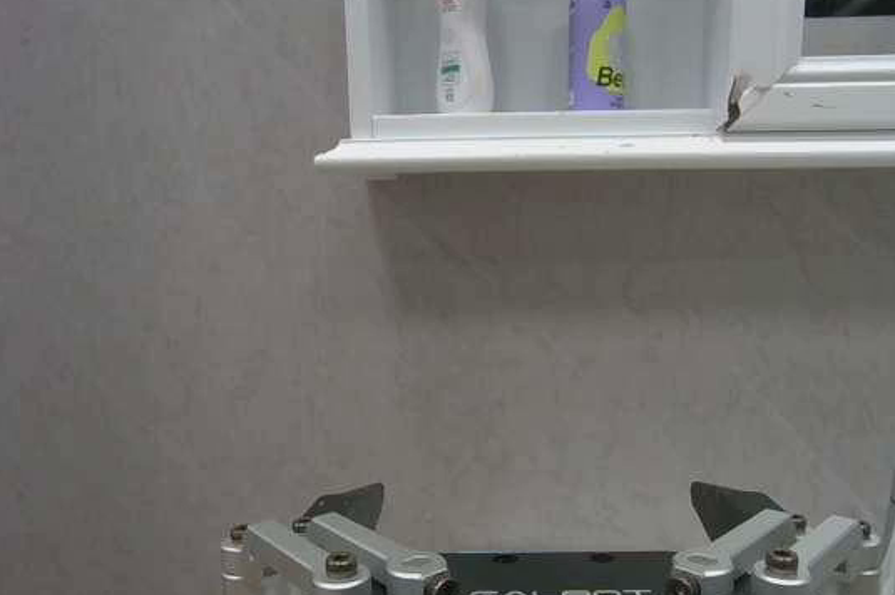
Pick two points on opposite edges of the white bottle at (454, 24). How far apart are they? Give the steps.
Real size ≈ 3.8 cm
Opposite edges: (437, 24), (485, 24)
Apparent size = 485 - 437 = 48 px
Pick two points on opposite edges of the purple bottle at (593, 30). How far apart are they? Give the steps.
Real size ≈ 4.2 cm
Opposite edges: (569, 30), (624, 30)
Apparent size = 624 - 569 = 55 px
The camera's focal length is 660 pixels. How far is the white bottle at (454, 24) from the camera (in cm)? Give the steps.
Depth = focal length · real size / apparent size = 660 · 3.8 / 48 = 52.2 cm
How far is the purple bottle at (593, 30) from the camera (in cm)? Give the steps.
Depth = focal length · real size / apparent size = 660 · 4.2 / 55 = 50.4 cm
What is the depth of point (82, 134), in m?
0.63
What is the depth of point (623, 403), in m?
0.63
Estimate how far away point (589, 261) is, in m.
0.60
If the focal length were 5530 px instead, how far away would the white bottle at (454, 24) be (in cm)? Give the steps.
Depth = focal length · real size / apparent size = 5530 · 3.8 / 48 = 437.8 cm
